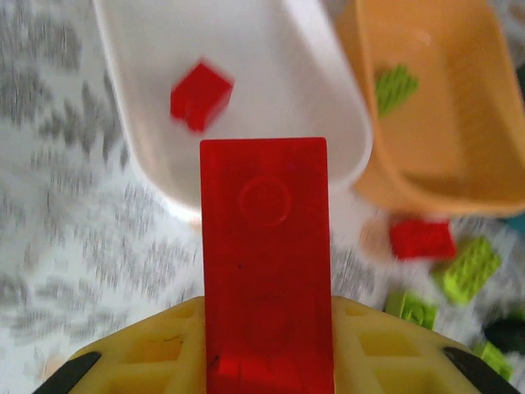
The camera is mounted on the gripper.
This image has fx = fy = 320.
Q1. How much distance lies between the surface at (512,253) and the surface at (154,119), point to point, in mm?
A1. about 365 mm

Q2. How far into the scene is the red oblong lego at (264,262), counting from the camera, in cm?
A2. about 7.0 cm

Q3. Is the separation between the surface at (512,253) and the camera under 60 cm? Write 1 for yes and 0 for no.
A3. 1

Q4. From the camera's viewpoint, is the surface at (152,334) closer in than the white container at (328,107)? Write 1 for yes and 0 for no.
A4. 1

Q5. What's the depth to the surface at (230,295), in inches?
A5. about 2.8 in

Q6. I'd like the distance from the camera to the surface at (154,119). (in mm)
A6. about 251 mm

